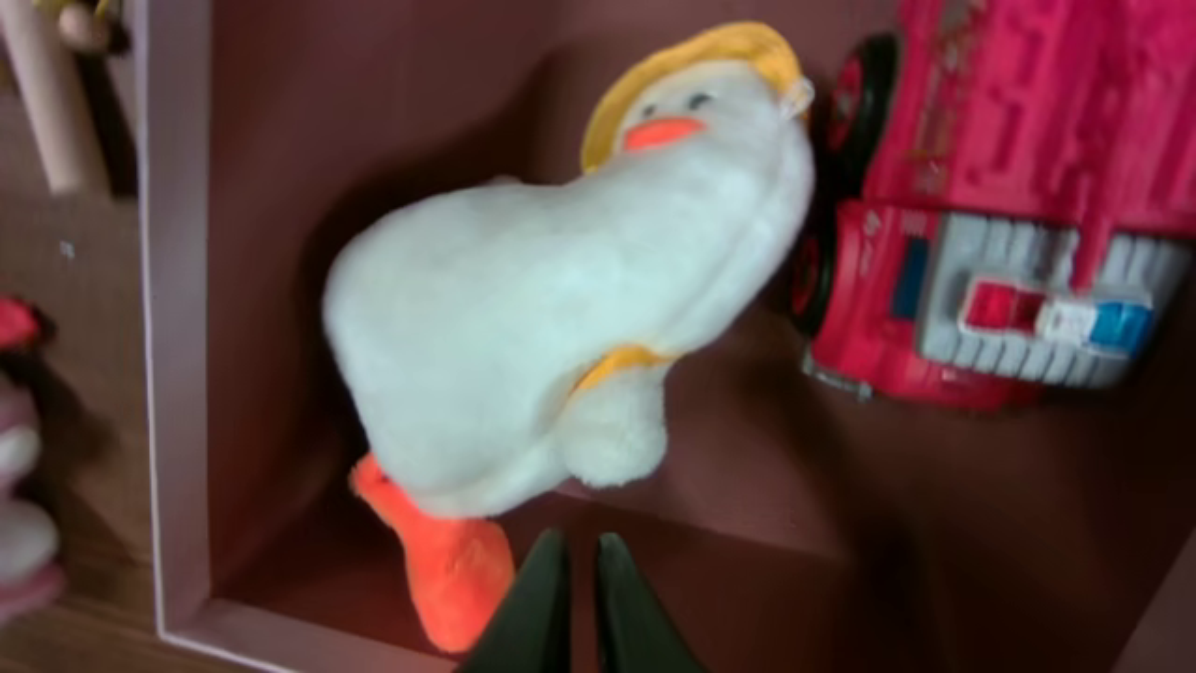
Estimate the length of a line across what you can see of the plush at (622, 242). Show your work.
Actual size: about 13.6 cm
Edges: (359, 492), (799, 74)
Size in the image = sqrt((799 - 359)^2 + (492 - 74)^2) = 607 px
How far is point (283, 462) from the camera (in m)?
0.157
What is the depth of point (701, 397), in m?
0.190
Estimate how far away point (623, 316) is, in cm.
11.7
